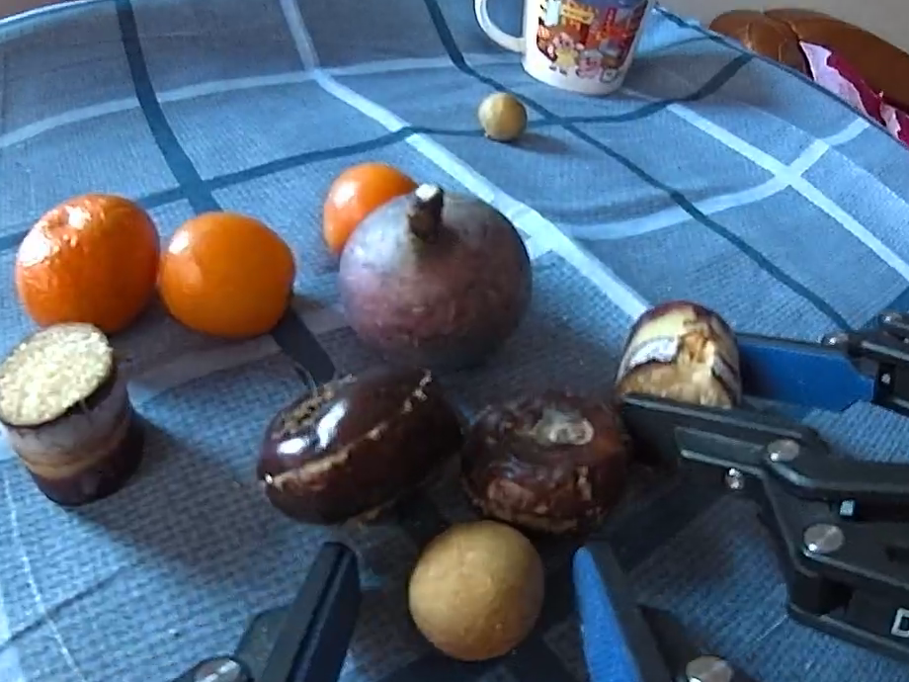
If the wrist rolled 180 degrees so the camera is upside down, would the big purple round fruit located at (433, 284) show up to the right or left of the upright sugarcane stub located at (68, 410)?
Left
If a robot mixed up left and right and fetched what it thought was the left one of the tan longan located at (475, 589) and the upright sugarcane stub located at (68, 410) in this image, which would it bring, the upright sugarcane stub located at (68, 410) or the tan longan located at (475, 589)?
The tan longan
